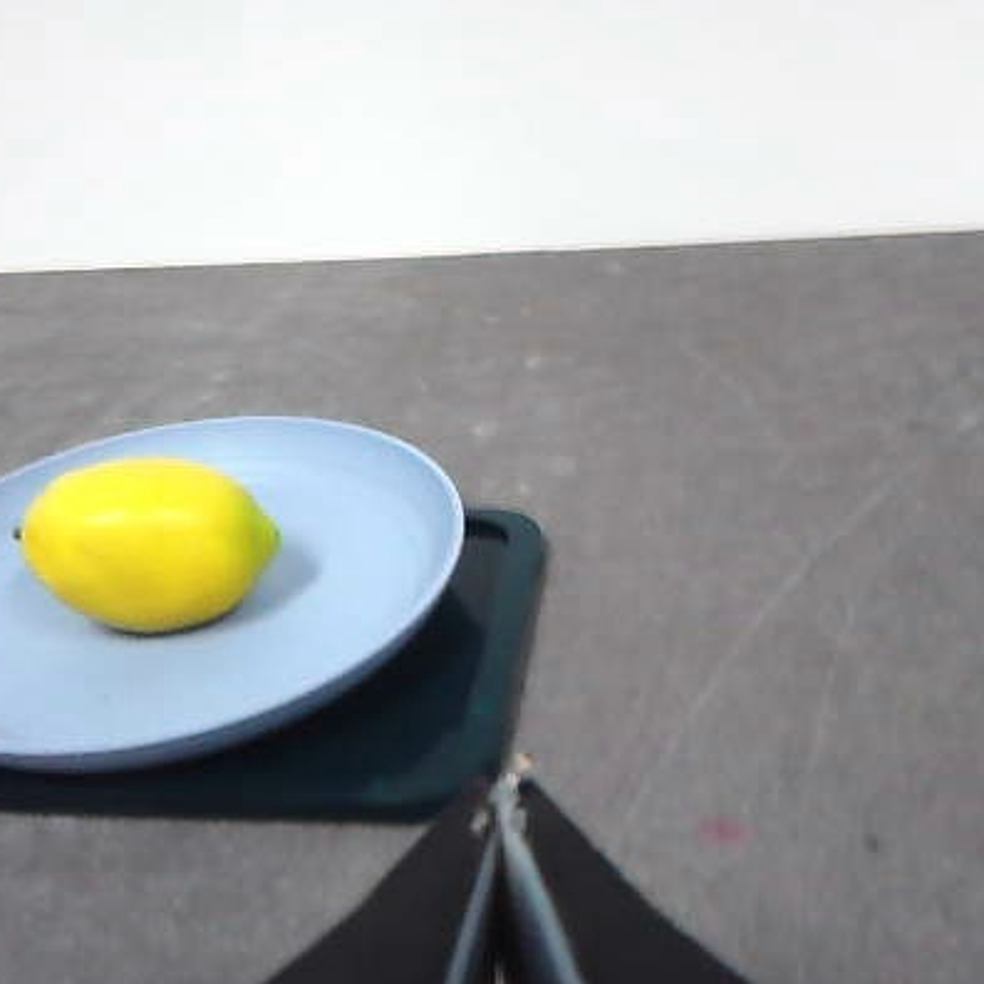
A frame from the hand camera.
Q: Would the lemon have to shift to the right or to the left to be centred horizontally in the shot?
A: right
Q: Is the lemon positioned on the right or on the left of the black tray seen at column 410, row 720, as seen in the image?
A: left
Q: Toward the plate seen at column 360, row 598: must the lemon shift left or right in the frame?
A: right
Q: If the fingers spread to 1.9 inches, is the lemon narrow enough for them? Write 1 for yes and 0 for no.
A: 0
